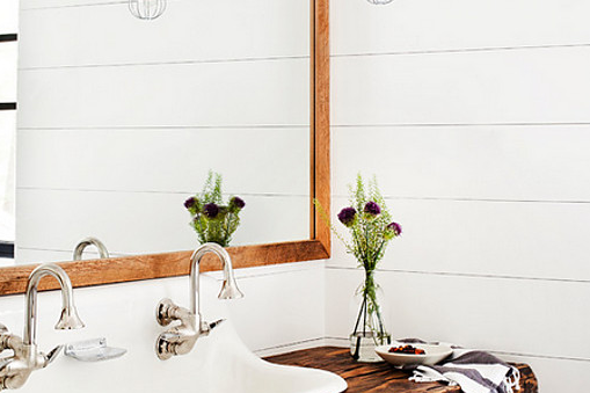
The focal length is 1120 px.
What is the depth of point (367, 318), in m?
2.64
